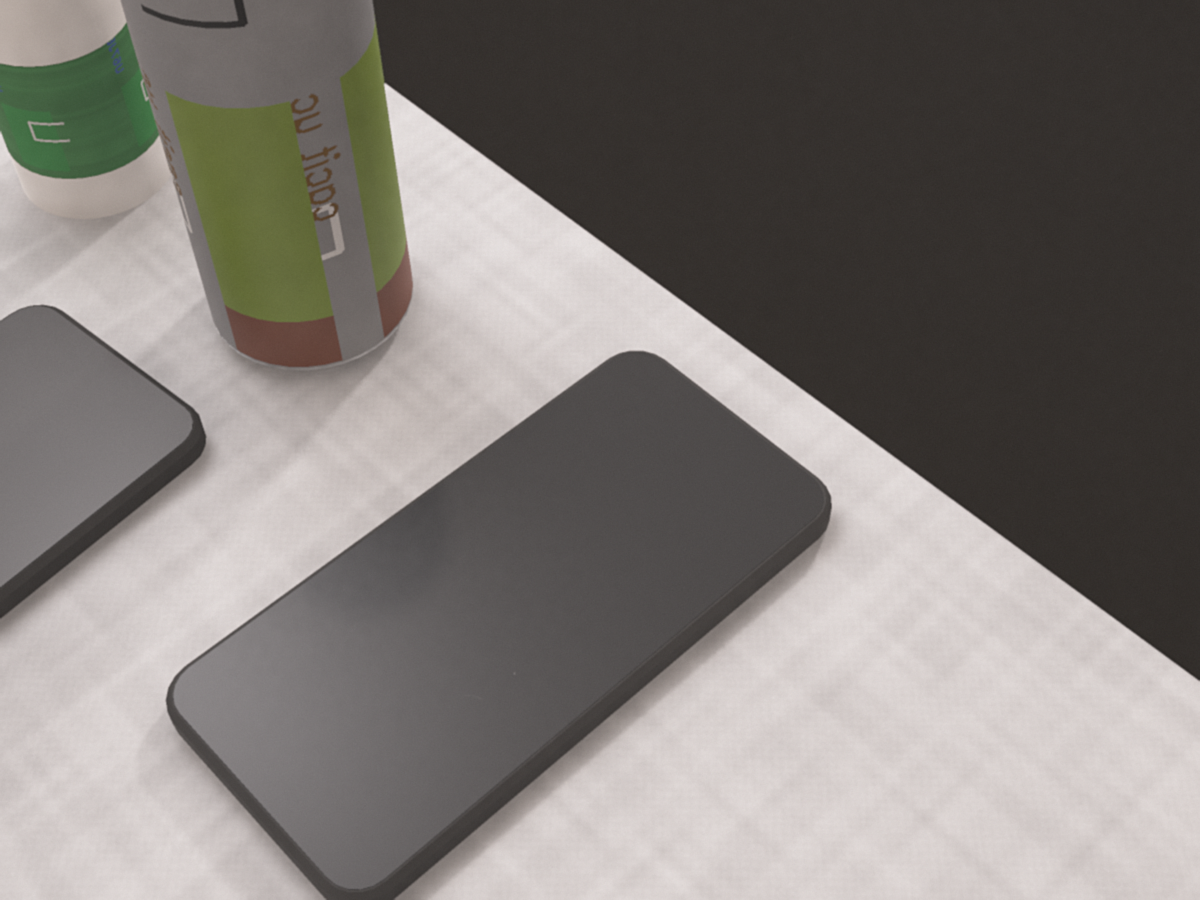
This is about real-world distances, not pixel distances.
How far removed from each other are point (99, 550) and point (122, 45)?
0.134 m

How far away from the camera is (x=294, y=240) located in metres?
0.388

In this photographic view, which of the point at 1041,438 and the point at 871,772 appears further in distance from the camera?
the point at 1041,438

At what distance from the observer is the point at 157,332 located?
0.438 meters

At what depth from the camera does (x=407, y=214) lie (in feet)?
1.522

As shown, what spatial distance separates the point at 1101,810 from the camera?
35.2cm

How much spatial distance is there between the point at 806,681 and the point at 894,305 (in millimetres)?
359

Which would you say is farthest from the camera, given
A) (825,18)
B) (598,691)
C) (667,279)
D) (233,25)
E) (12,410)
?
(667,279)

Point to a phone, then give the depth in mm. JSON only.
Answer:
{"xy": [493, 623], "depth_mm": 372}

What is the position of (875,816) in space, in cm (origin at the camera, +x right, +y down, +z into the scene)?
(5.8, 7.7, 35.2)

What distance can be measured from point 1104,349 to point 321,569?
0.354 metres

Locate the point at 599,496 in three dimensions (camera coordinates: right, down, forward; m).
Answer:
(0.000, 0.011, 0.393)

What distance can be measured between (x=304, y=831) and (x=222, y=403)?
126mm

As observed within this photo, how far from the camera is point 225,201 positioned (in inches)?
14.95

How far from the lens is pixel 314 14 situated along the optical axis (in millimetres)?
346

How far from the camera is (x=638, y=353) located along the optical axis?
0.421 meters

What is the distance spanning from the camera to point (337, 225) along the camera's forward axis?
0.390 metres

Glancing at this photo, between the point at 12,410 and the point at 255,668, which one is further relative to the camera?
the point at 12,410
